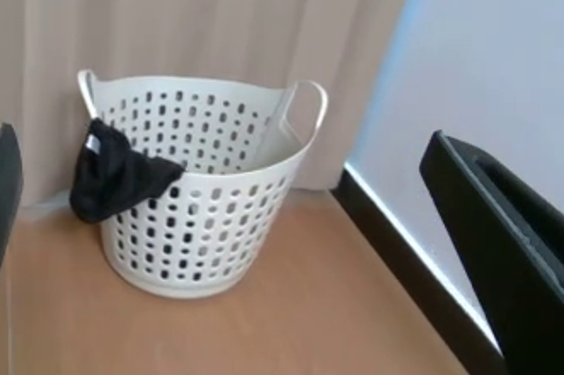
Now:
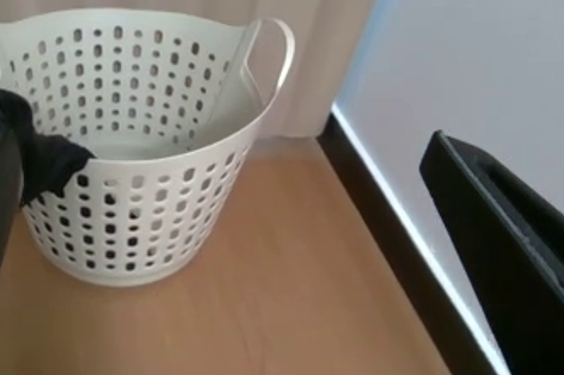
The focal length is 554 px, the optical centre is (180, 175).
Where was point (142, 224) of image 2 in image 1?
[213, 234]
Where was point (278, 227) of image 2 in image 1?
[309, 260]
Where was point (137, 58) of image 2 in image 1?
[192, 117]
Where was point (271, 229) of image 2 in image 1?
[303, 261]
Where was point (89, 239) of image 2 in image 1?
[168, 248]
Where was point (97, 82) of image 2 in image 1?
[159, 136]
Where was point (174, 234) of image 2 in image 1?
[235, 247]
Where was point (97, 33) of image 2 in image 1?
[163, 96]
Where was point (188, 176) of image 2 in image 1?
[252, 192]
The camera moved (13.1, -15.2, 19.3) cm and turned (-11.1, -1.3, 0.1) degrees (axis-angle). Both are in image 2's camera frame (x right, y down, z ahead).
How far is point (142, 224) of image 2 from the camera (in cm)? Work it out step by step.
Same point in image 1: (213, 234)
Lens distortion: small
Without the rotation = (213, 234) rotated by (11.1, 1.3, -0.1) degrees = (226, 126)
Parallax in y = 126 - 224 = -98 px
Pixels from centre = 126 - 175 = -49 px
Depth = (focal length * move down - pixels from centre * move ahead) / parallax = (554 * (-15.2) - (-49) * 19.3) / (-98) = (-8420.8 - (-945.7)) / (-98) = -7475.1 / (-98) = 76.3 cm
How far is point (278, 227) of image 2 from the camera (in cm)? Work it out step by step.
Same point in image 1: (309, 260)
Lens distortion: small
Without the rotation = (309, 260) rotated by (11.1, 1.3, -0.1) degrees = (321, 152)
Parallax in y = 152 - 227 = -75 px
Pixels from centre = 152 - 175 = -23 px
Depth = (focal length * move down - pixels from centre * move ahead) / parallax = (554 * (-15.2) - (-23) * 19.3) / (-75) = (-8420.8 - (-443.9)) / (-75) = -7976.9 / (-75) = 106.4 cm
